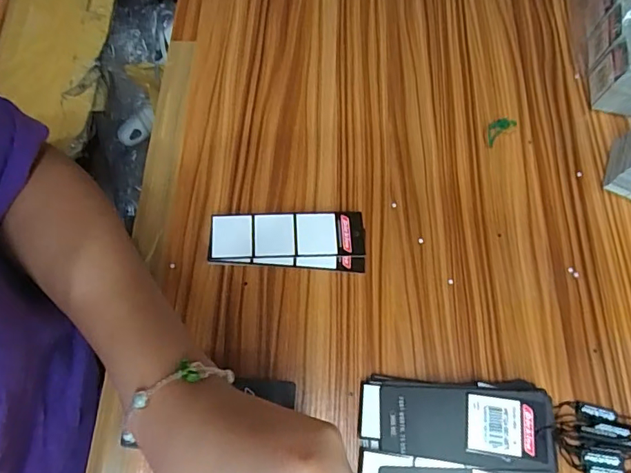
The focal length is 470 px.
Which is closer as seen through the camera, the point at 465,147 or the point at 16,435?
the point at 16,435

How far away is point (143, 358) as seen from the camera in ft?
0.737

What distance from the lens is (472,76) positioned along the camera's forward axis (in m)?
0.460

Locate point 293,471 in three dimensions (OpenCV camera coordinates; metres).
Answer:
(-0.008, 0.087, 0.175)

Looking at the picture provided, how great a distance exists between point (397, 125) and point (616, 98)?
19.3 cm

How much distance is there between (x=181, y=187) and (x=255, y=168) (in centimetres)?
6.5

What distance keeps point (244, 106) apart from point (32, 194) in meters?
0.207

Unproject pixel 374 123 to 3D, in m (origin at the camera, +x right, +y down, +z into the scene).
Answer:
(0.053, -0.102, 0.431)

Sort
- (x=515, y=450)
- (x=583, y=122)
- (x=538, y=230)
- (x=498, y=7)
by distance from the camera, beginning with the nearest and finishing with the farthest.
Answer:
(x=515, y=450)
(x=538, y=230)
(x=583, y=122)
(x=498, y=7)

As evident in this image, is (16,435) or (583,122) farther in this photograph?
(583,122)

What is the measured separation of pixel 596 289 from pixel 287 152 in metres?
0.273

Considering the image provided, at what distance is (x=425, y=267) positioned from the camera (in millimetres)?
383

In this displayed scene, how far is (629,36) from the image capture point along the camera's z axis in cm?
41.4

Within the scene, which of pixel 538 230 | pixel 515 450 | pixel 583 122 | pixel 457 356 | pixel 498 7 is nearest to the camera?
pixel 515 450

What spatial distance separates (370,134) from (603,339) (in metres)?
0.246

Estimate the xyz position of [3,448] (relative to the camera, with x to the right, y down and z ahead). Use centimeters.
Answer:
(-16.2, 11.0, 23.8)

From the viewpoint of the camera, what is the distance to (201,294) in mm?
365

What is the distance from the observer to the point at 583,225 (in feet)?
1.337

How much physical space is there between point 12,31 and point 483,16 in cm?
46.5

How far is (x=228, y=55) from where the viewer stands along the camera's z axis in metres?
0.457

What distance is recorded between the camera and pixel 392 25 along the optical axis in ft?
1.575

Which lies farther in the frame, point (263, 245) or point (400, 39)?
point (400, 39)

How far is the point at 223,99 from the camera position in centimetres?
43.2
